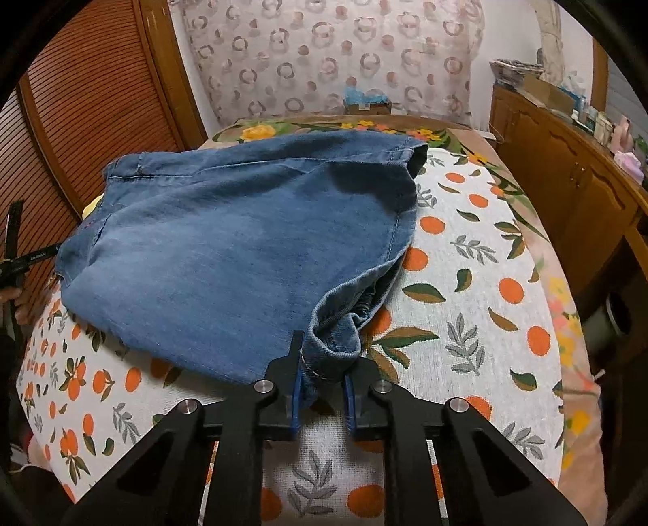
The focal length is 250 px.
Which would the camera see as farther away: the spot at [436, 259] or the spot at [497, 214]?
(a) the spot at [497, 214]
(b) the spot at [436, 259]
a
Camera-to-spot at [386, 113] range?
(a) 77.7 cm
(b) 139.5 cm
b
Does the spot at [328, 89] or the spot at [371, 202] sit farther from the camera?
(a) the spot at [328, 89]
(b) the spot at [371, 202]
a
